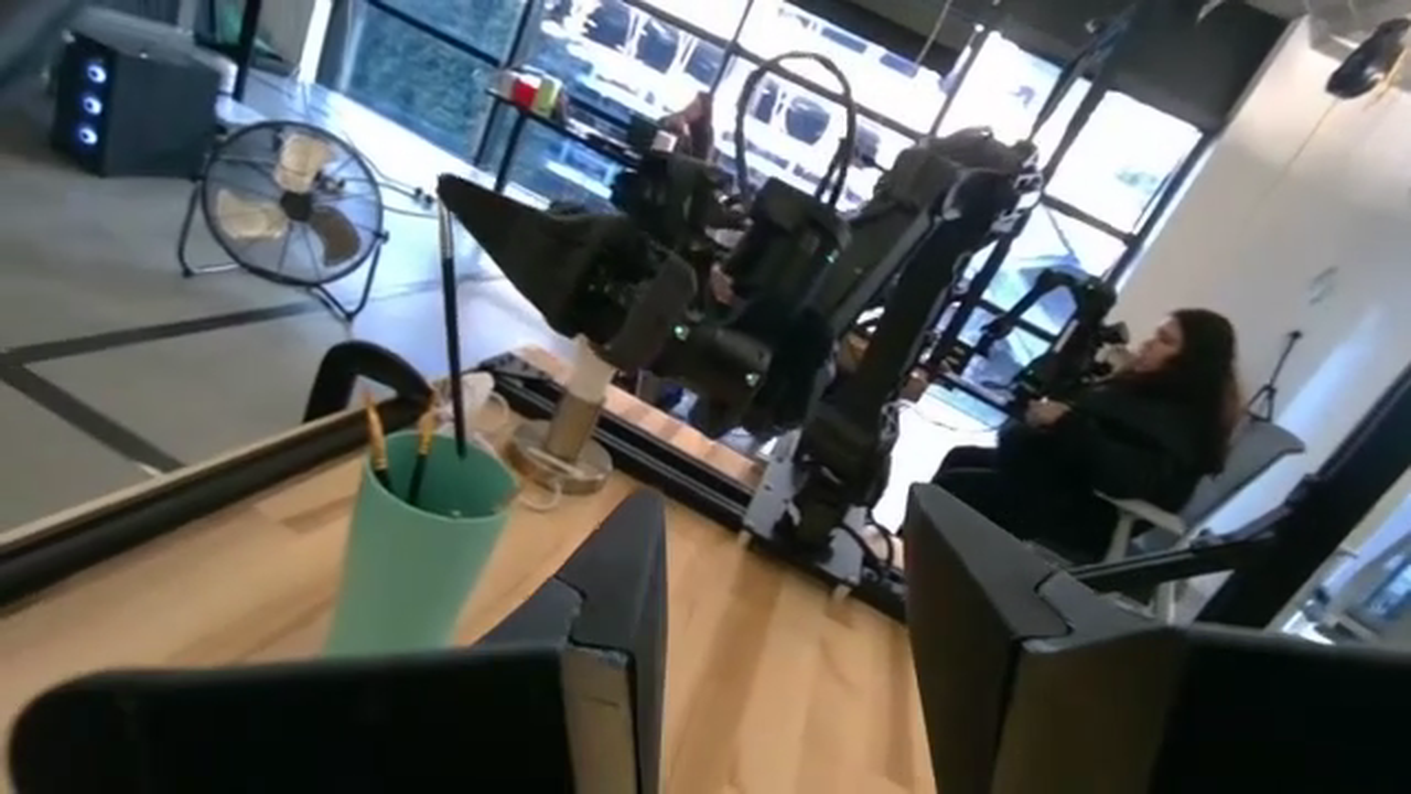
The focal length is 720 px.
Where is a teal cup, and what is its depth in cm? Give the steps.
Position in the image: (419, 550)
Edge pixels: (349, 537), (484, 567)
Size in the image = √((484 − 349)² + (567 − 537)²) = 138 px
Physical size ≈ 6.6 cm
Depth = focal length × physical size ÷ size in the image = 720 × 6.6 ÷ 138 = 34.4 cm
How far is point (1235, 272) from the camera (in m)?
3.90
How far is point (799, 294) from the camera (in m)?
0.41
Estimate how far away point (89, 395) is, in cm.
173.3
